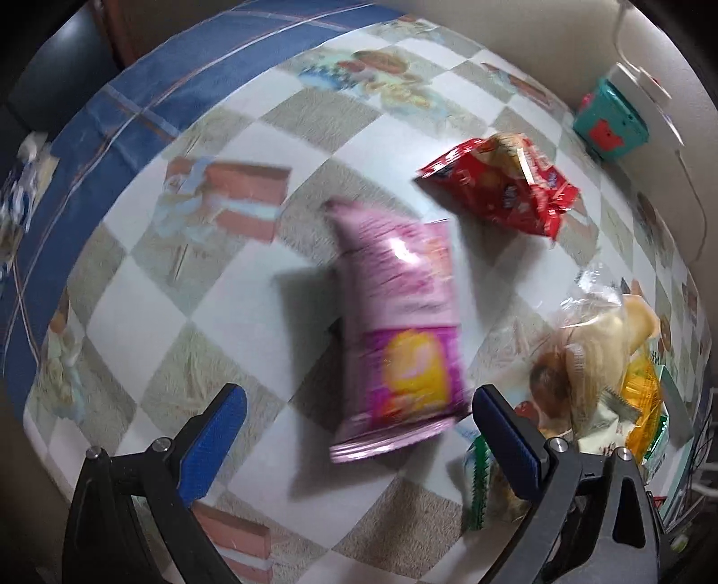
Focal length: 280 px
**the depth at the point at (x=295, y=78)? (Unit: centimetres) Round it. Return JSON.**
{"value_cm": 16}

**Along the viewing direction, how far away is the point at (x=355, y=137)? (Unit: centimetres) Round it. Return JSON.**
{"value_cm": 15}

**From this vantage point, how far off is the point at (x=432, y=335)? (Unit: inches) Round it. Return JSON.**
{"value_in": 4}

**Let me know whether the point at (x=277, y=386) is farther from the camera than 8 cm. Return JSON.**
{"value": true}

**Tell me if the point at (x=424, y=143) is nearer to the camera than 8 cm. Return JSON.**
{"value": false}

